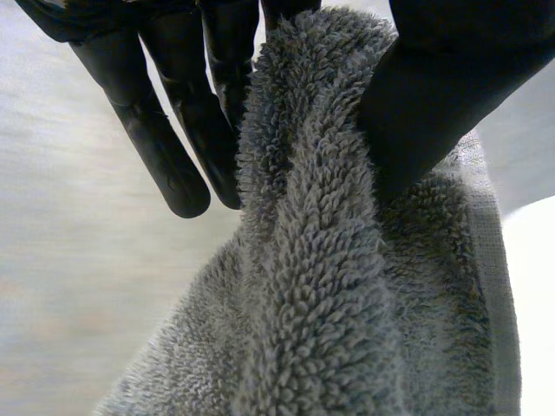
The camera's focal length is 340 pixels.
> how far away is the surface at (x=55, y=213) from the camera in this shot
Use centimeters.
The surface at (x=55, y=213) sits about 60.1 cm away.
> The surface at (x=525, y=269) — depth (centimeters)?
58.0 cm, roughly.
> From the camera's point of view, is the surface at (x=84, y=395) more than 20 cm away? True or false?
true
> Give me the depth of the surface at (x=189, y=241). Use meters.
Looks like 0.646 m.
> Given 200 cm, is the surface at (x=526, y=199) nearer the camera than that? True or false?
true
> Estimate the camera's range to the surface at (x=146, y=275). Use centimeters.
Estimated at 61.0 cm.
